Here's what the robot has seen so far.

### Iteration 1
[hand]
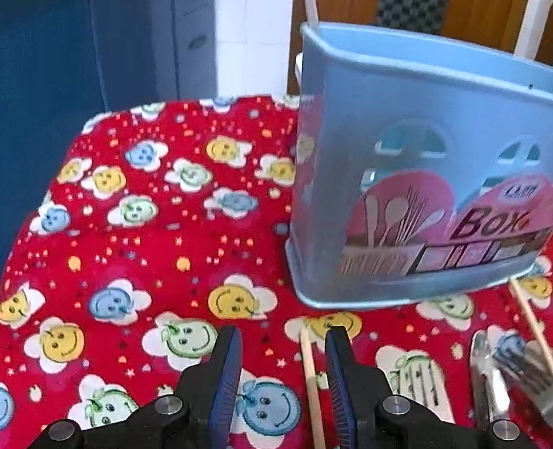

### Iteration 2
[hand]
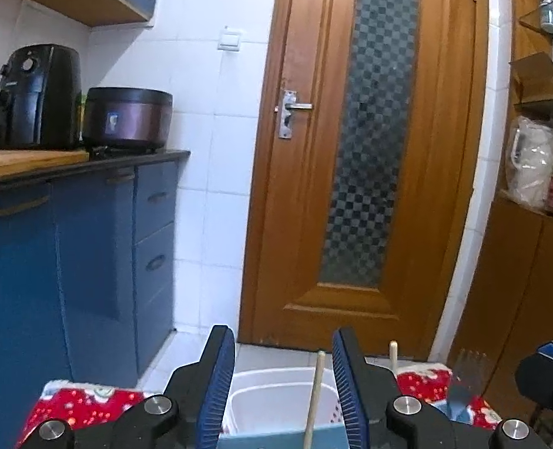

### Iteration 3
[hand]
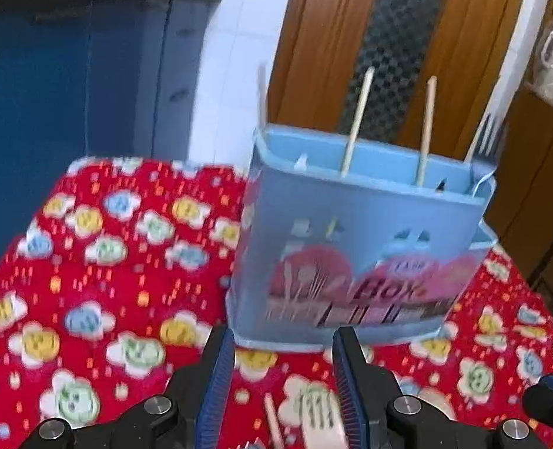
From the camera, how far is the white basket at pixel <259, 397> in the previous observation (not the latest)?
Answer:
About 13.2 inches.
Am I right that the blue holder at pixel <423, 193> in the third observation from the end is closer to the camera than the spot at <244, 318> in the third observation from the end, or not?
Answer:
Yes.

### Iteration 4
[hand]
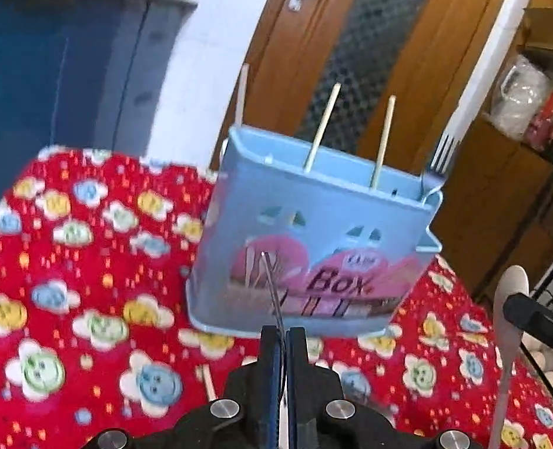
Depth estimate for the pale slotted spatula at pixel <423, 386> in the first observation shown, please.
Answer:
About 6.1 inches.
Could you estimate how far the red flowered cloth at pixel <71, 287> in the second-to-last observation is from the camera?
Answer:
About 9.9 inches.
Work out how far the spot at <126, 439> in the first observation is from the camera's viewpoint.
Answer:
About 2.5 inches.
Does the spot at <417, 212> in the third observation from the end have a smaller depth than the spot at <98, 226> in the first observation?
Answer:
No.
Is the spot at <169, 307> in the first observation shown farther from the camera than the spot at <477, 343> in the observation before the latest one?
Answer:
No.
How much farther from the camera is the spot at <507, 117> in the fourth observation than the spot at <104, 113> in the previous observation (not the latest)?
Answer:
12.3 inches.
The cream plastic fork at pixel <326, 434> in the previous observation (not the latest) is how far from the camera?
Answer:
About 7.5 inches.
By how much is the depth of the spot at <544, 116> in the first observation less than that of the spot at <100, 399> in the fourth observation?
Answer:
1.9 inches.
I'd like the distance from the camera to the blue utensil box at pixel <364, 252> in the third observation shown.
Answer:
About 8.3 inches.
